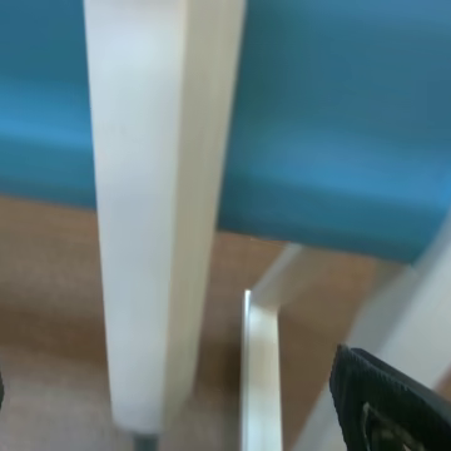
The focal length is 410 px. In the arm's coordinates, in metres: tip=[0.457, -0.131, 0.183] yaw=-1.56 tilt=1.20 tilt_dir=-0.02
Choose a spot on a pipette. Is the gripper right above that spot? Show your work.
Pipette: pixel (159, 214)
Spot straight below the gripper: (163, 398)
Gap right in the picture ≈ -0.006 m
Gap up in the picture ≈ 0.019 m
Picture right, in the arm's axes = (cos(yaw), sin(yaw)) = (cos(-1.56), sin(-1.56)) = (0.011, -1.000)
Picture up, in the arm's axes = (-sin(yaw), cos(yaw)) = (1.000, 0.011)
Move = gap right × picture right + gap up × picture up = -0.006 × (0.011, -1.000) + 0.019 × (1.000, 0.011) = (0.019, 0.006) m
New position = tip + move = (0.457, -0.131) + (0.019, 0.006) = (0.476, -0.125) m
Length of the move = √(0.019² + 0.006²) = 0.01992 m
Lined up (within 0.02 m)? 0.01992 < 0.02, so yes
